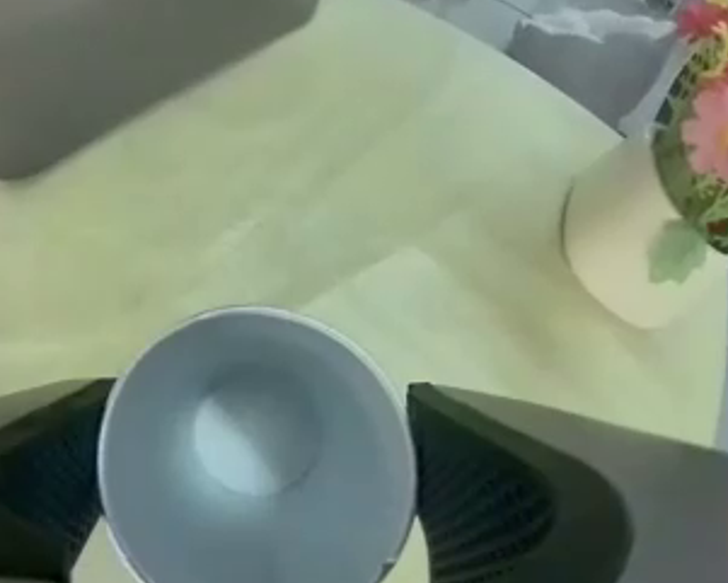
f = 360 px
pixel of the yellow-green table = (211, 175)
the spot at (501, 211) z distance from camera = 264 mm
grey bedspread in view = 0
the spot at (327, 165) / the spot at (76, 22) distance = 177 mm
